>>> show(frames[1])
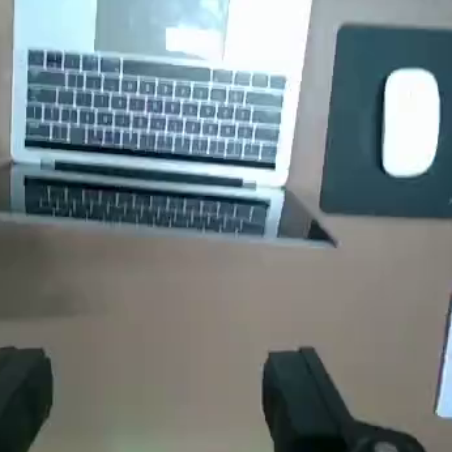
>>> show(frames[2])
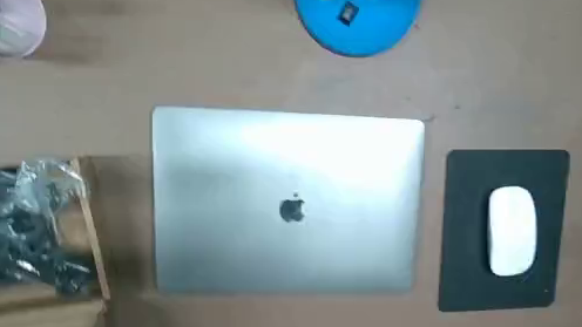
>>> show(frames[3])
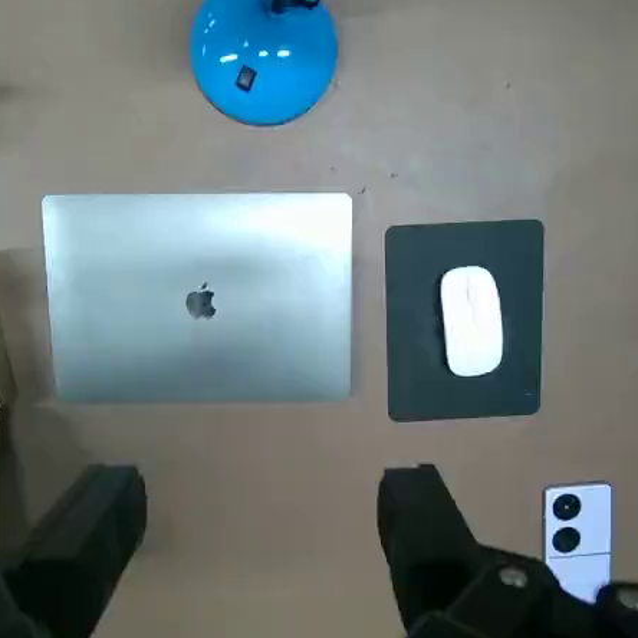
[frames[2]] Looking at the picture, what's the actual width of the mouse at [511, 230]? 60 mm.
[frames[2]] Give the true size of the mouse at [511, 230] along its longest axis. 113 mm.
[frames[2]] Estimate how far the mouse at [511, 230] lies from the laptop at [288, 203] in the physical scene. 271 mm.
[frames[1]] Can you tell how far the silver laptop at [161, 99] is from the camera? 539 mm.
